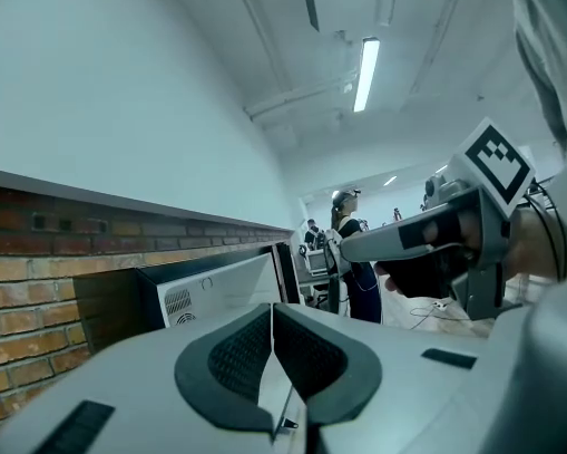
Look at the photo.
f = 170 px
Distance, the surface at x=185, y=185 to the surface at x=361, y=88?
Roughly 2322 mm

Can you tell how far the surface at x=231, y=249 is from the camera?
Roughly 1089 mm

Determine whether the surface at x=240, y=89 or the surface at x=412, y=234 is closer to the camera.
The surface at x=412, y=234

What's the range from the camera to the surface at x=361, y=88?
Roughly 1654 mm

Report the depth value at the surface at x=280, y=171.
Roughly 2999 mm

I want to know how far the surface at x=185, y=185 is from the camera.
Roughly 595 mm

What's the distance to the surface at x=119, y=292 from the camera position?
Roughly 126 mm

